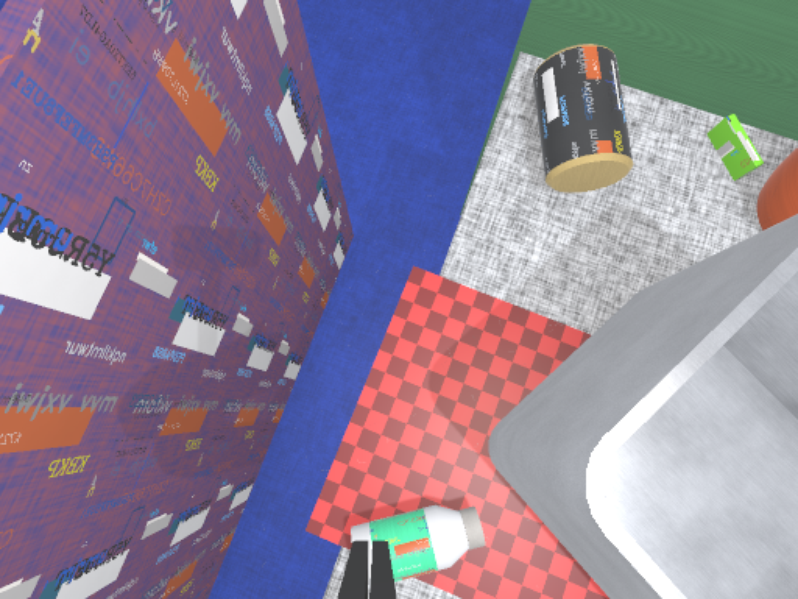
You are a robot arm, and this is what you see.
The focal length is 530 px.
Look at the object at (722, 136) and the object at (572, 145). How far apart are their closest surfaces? 3.9 inches
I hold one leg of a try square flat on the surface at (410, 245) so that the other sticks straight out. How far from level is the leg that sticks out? 90°
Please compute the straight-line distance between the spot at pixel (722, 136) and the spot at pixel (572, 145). 6.8 inches
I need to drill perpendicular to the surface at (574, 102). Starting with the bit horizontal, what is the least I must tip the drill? 62°
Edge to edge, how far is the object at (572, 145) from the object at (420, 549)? 11.3 inches
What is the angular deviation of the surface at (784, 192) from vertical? 6°
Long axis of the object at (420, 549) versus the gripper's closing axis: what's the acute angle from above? 15°
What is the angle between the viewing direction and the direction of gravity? 12°
